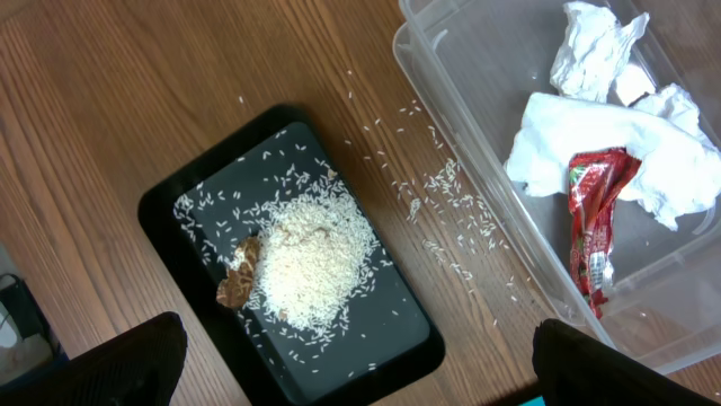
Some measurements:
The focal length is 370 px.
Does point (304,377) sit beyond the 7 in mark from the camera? yes
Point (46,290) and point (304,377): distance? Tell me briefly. Somewhere around 11.8 in.
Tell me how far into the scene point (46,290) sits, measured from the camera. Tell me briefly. 15.6 in from the camera.
